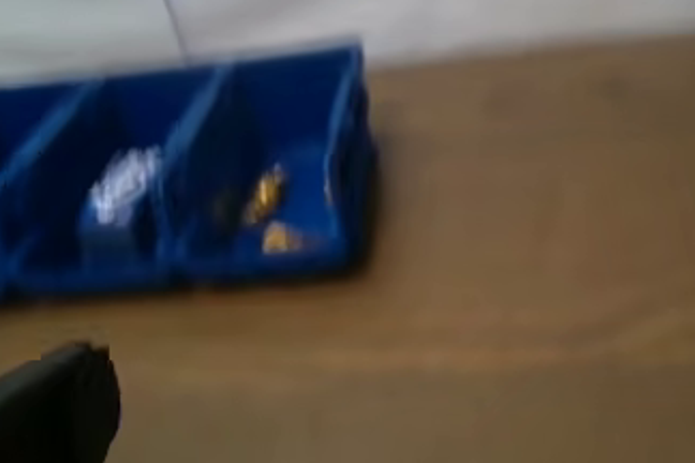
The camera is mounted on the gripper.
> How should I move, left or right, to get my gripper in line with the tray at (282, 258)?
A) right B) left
B) left
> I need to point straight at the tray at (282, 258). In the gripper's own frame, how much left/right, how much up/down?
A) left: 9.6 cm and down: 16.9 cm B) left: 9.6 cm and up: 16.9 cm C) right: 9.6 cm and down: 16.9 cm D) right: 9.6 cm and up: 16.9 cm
A) left: 9.6 cm and down: 16.9 cm
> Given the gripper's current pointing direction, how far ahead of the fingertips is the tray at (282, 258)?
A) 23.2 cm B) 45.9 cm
A) 23.2 cm
